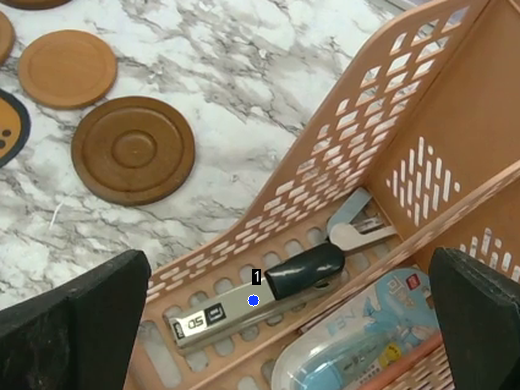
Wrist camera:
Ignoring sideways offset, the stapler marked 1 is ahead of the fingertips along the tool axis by 9.4 centimetres.
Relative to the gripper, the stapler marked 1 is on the left.
